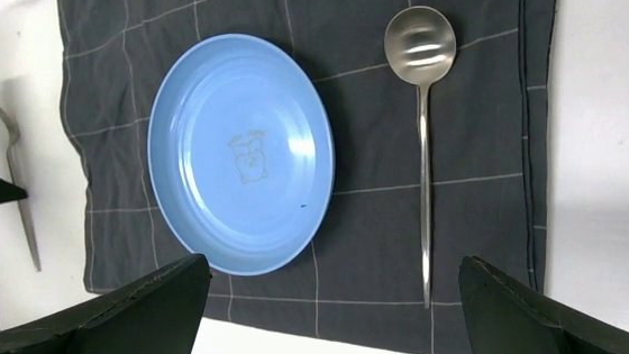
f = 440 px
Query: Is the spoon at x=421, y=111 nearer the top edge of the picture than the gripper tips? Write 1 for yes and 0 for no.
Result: 1
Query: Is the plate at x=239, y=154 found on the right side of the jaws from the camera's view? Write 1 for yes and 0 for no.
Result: 0
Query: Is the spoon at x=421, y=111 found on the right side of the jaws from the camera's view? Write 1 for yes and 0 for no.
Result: 1
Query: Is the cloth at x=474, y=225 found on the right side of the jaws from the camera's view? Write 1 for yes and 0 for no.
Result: 1
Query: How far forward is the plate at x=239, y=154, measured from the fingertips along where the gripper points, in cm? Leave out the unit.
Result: 20.8
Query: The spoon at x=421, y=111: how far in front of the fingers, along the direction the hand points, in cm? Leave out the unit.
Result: 17.0
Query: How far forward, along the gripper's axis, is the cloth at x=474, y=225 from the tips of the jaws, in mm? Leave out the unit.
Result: 107
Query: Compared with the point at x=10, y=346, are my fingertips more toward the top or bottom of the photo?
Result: top
